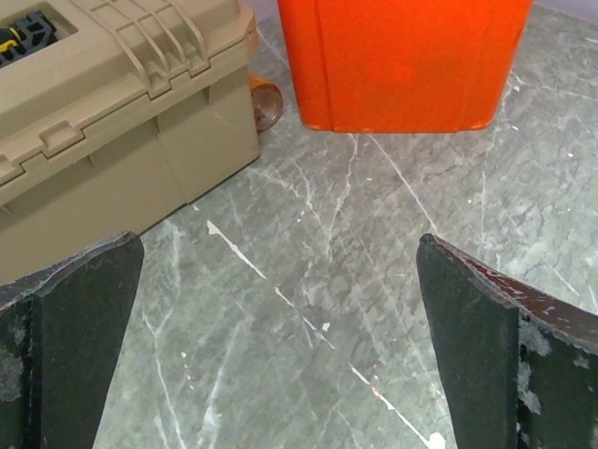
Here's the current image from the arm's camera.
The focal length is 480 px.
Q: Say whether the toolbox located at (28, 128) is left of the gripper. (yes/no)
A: yes
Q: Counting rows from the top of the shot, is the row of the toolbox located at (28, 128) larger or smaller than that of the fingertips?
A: smaller
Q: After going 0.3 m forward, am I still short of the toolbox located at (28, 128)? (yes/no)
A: no
